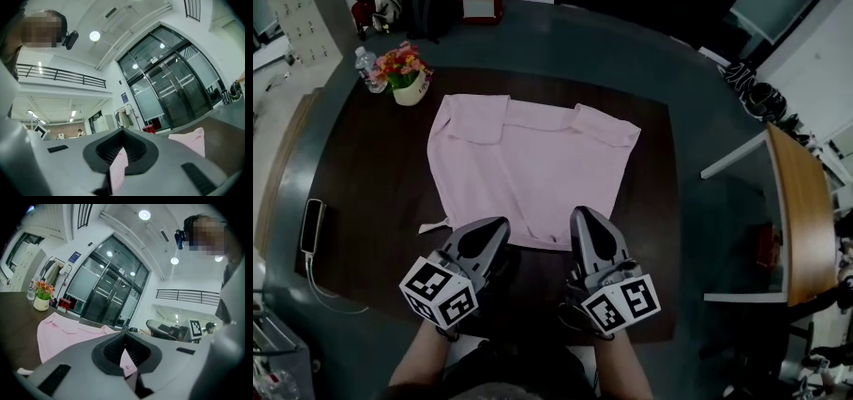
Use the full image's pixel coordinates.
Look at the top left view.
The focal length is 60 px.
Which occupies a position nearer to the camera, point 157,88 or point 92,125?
point 157,88

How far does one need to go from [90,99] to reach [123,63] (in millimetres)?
2938

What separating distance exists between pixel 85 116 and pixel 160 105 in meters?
6.578

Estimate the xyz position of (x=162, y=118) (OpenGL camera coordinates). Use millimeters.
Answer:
(1549, -810, -2088)

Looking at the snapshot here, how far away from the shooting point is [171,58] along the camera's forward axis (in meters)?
1.804

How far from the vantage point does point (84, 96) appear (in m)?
2.307

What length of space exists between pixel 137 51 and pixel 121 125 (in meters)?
3.795

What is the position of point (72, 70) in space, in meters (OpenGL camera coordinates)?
(-2.572, 1.446, -2.539)

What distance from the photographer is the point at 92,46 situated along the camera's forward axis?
9.694ft

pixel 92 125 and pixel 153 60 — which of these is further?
pixel 92 125

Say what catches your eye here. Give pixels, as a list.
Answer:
- shirt [192, 141]

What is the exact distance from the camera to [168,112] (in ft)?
6.315

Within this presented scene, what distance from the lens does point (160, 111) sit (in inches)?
84.70

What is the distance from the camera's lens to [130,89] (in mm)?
3044

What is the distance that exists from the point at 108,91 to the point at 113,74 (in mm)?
997

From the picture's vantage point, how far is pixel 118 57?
11.439 feet

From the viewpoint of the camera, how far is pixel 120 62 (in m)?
3.725

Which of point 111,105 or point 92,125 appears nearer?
point 111,105
